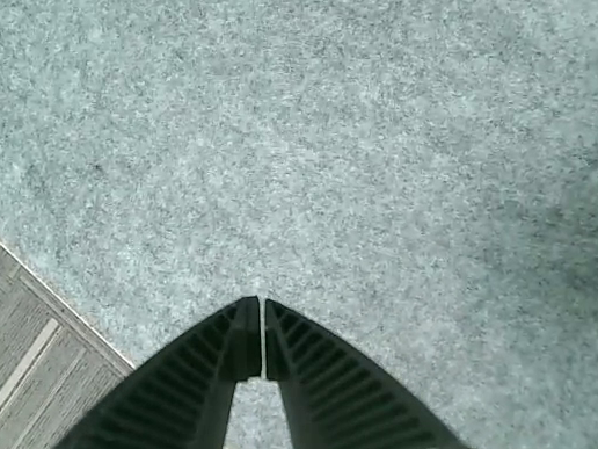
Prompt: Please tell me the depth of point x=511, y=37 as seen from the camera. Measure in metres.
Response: Its depth is about 0.230 metres.

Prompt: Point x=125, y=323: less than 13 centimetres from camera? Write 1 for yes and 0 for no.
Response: 0

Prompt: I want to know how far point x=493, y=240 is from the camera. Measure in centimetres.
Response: Maybe 23.5 centimetres.

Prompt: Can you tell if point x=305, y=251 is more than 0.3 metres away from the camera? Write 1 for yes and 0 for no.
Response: 0

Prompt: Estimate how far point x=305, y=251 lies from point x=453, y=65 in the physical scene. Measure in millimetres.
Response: The distance is about 104 millimetres.

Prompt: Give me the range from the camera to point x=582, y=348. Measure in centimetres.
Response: Somewhere near 23.2 centimetres.

